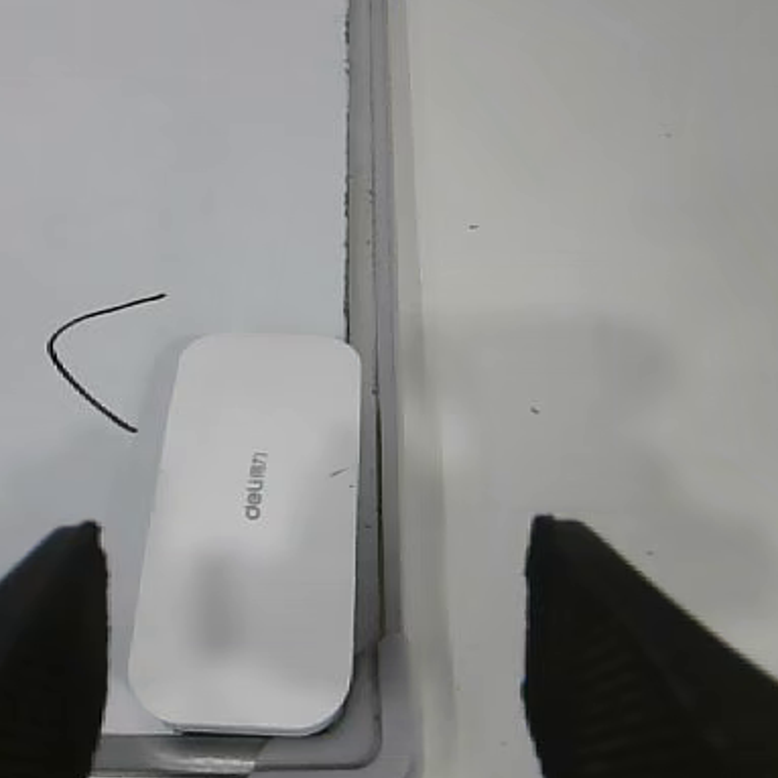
Q: the white eraser near (250, 533) broader than 1 in
A: yes
